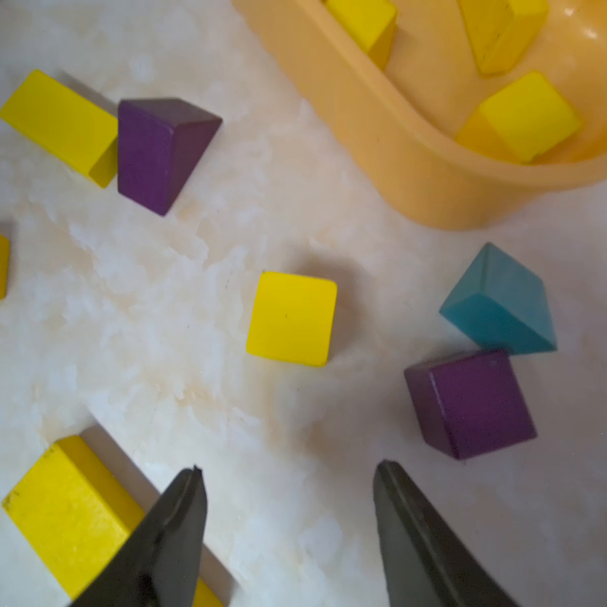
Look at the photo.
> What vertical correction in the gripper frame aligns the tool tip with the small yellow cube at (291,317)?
Up 0.9 in
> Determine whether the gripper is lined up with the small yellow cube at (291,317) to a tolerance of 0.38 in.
No
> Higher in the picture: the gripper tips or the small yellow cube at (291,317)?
The small yellow cube at (291,317)
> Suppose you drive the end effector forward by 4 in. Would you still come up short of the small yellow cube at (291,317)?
No
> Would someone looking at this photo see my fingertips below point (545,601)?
No
